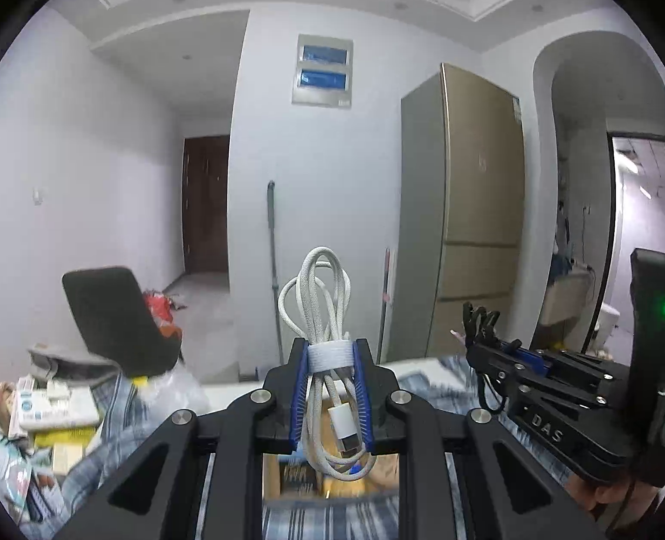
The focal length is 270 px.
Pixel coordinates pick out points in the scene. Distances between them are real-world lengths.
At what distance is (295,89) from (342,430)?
1537mm

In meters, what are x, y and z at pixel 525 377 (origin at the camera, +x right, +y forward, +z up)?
(0.112, 0.114, -0.061)

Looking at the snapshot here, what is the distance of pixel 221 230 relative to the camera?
3.763 m

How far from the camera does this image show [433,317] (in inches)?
44.00

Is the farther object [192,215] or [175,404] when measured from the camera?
[192,215]

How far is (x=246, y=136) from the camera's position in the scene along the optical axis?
1216 mm

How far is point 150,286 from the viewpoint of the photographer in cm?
256.3

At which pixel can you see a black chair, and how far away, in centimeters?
(115, 318), 67.7 centimeters

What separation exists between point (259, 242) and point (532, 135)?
1.778 meters

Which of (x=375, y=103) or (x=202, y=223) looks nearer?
(x=375, y=103)

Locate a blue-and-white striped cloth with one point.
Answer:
(330, 521)

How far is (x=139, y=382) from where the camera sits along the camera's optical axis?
0.387 meters

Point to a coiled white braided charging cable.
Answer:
(327,331)

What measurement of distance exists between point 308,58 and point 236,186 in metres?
0.866

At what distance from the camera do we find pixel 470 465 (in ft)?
0.161

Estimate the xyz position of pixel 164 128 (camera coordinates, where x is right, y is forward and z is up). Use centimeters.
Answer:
(-216.3, 255.8, 186.2)

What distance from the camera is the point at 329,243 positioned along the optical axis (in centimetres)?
143.6

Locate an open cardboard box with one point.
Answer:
(312,473)

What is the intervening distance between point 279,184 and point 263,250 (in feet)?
1.184

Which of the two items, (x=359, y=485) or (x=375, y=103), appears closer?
(x=359, y=485)

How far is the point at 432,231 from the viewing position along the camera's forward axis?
1.122 m
